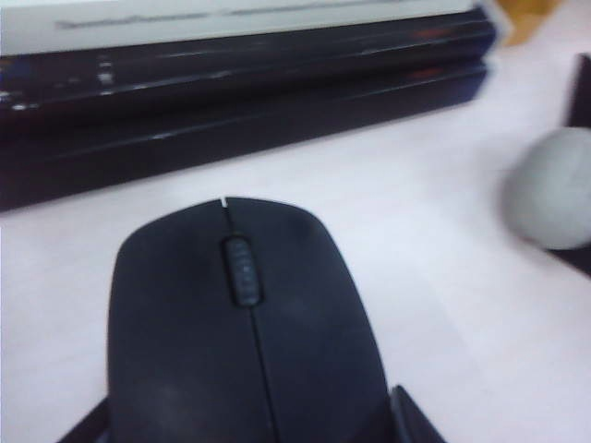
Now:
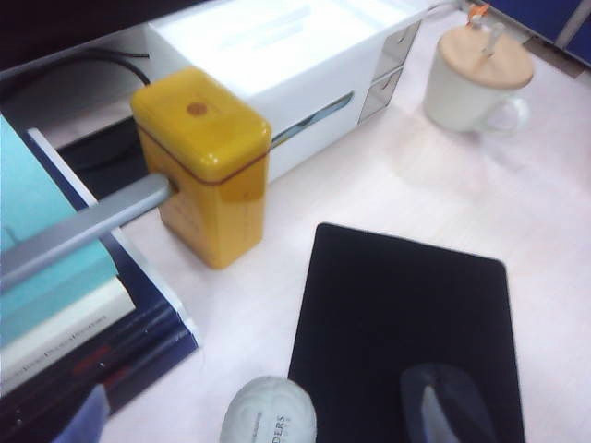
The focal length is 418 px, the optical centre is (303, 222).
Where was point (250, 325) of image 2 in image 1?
[517, 106]
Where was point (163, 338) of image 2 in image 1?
[471, 61]
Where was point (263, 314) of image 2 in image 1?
[529, 102]
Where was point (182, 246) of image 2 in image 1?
hidden
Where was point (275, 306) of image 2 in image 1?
[540, 101]
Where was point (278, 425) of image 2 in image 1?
out of view
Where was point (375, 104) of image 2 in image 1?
out of view
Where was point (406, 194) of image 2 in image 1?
out of view
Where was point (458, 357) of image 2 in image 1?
out of view
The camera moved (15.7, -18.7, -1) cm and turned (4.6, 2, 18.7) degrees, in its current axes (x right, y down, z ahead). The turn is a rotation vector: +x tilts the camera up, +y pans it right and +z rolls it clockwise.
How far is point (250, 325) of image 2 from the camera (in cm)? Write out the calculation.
Same point in image 1: (517, 106)
Lens distortion: small
Without the rotation = (517, 106) rotated by (-4.6, -2, -18.7) degrees = (453, 85)
Parallax in y = 85 - 325 = -240 px
Pixels from centre = 85 - 222 = -137 px
Depth = (focal length · move down - pixels from centre · move ahead) / parallax = (418 · (-18.7) - (-137) · (-1)) / (-240) = (-7816.6 - 137) / (-240) = -7953.6 / (-240) = 33.1 cm
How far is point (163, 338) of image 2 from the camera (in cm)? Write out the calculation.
Same point in image 1: (471, 61)
Lens distortion: small
Without the rotation = (471, 61) rotated by (-4.6, -2, -18.7) degrees = (397, 59)
Parallax in y = 59 - 338 = -279 px
Pixels from centre = 59 - 222 = -163 px
Depth = (focal length · move down - pixels from centre · move ahead) / parallax = (418 · (-18.7) - (-163) · (-1)) / (-279) = (-7816.6 - 163) / (-279) = -7979.6 / (-279) = 28.6 cm
